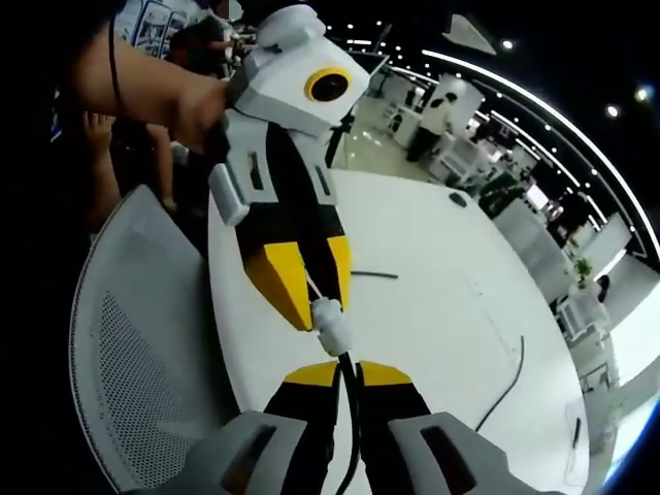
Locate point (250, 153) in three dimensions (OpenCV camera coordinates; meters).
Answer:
(-0.049, -0.057, 0.104)

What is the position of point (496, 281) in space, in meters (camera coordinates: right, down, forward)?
(0.519, 0.082, 0.586)

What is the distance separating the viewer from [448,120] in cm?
251.5

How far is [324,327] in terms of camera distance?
110mm

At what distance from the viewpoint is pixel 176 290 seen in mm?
237

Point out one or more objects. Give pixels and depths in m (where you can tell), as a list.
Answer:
- cable (355, 411)
- gland (328, 323): 0.110 m

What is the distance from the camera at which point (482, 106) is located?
3667 millimetres

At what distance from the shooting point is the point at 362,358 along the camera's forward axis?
0.991 ft

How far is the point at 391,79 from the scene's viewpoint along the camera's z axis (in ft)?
13.461

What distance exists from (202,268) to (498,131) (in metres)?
3.654

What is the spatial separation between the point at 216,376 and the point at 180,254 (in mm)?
185

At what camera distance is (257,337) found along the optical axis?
271mm

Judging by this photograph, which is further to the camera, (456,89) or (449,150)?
(456,89)

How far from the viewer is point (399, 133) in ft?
11.474

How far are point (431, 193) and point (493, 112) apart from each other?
18.185ft

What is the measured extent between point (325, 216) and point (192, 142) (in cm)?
11.8

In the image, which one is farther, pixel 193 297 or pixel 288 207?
pixel 193 297

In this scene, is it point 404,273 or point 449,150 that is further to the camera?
point 449,150
